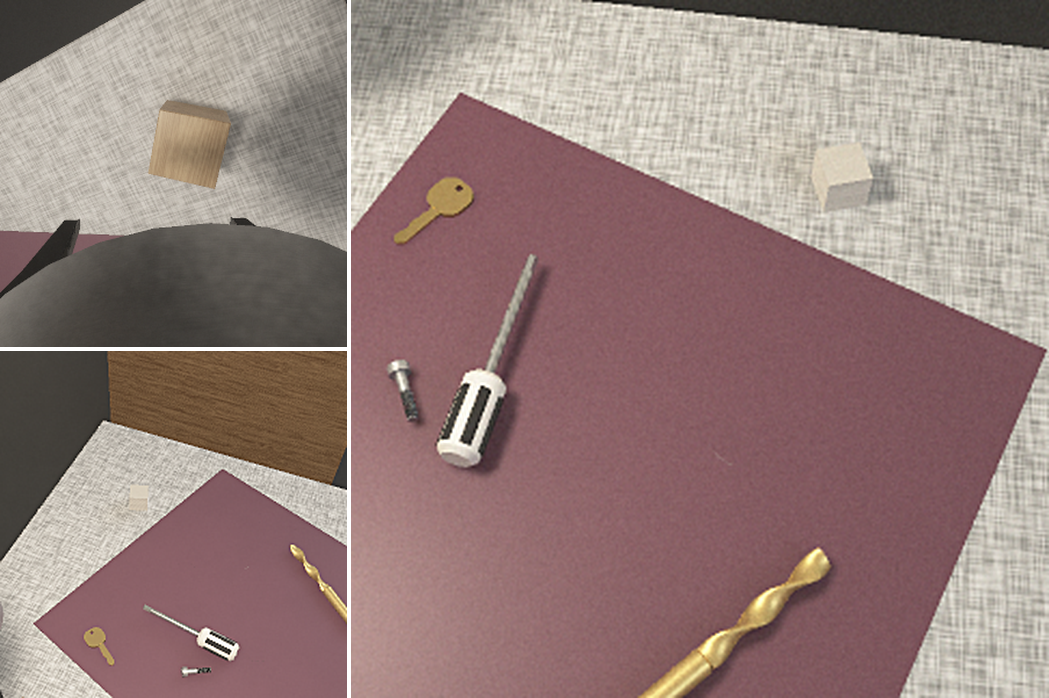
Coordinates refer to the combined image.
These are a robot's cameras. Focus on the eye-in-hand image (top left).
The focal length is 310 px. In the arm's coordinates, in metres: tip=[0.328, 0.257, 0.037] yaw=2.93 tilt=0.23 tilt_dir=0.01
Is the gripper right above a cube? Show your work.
Cube: pixel (189, 143)
Where the gripper would land: (176, 147)
Offset right in the image ≈ 0.009 m
Offset up in the image ≈ 0.004 m
Image right, in the arm's axes = (cos(yaw), sin(yaw)) = (cos(2.93), sin(2.93)) = (-0.978, 0.210)
Image up, in the arm's axes = (-sin(yaw), cos(yaw)) = (-0.210, -0.978)
Move = offset right × image right + offset up × image up = 0.009 × (-0.978, 0.210) + 0.004 × (-0.210, -0.978) = (-0.010, -0.002) m
Goal = tip + move = (0.328, 0.257) + (-0.010, -0.002) = (0.318, 0.255) m
Distance to move = √((-0.010)² + (-0.002)²) = 0.010 m
Lined up (within 0.02 m)? 0.010 < 0.02, so yes
